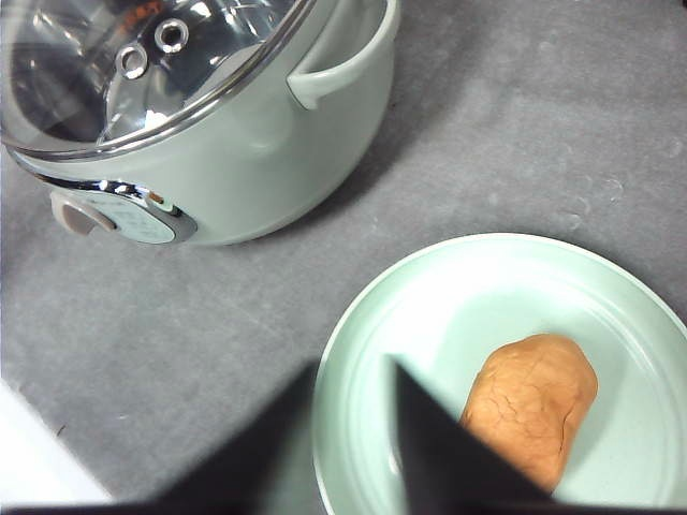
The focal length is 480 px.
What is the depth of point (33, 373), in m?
0.37
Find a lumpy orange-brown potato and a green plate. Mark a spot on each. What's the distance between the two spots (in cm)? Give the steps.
Lumpy orange-brown potato: at (532, 392), depth ≈ 21.6 cm
Green plate: at (468, 295), depth ≈ 28.9 cm
Offset across the image ≈ 3.8 cm
Depth offset = 28.9 - 21.6 = 7.3 cm
Total distance = sqrt(offset across the image^2 + depth offset^2) = sqrt(3.8^2 + 7.3^2) = 8.2 cm
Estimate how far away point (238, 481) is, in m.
0.07
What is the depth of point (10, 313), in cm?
39.8
